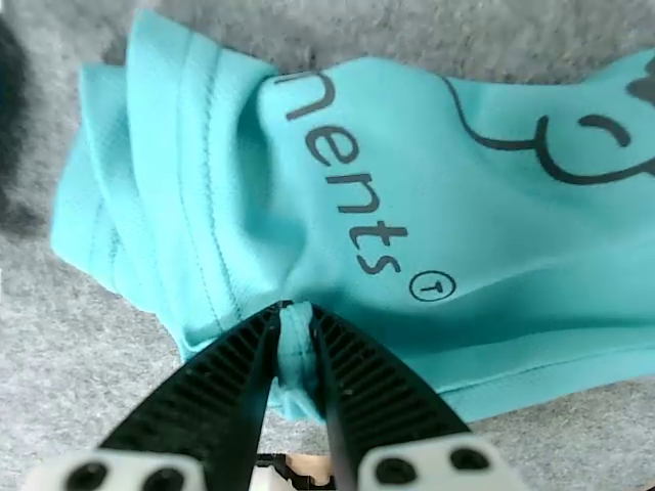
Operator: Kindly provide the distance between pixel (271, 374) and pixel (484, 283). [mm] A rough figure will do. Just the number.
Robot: 67
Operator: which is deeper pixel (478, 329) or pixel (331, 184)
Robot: pixel (478, 329)
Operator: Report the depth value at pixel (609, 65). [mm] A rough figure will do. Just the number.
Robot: 120
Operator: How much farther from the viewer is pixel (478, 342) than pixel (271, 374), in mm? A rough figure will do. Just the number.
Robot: 28
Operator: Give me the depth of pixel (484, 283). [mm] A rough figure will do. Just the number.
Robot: 136
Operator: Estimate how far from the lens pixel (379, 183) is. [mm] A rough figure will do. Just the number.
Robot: 125
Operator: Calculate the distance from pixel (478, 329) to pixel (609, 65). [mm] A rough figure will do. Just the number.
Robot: 82
